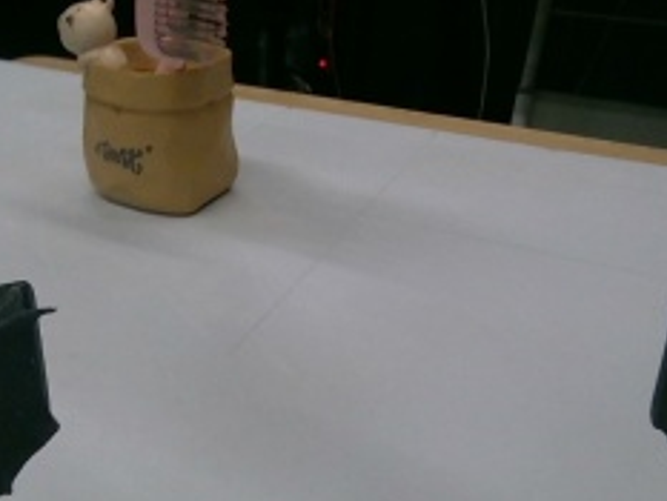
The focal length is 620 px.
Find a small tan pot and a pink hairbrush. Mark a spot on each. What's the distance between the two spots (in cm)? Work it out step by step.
Small tan pot: at (161, 153), depth ≈ 31.3 cm
Pink hairbrush: at (190, 27), depth ≈ 29.1 cm
Offset in the image plane ≈ 5.8 cm
Depth offset = 31.3 − 29.1 = 2.2 cm
Distance = √(offset in the image plane² + depth offset²) = √(5.8² + 2.2²) = 6.2 cm
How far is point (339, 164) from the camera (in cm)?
39.8
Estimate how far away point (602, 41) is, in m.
1.534
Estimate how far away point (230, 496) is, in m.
0.183
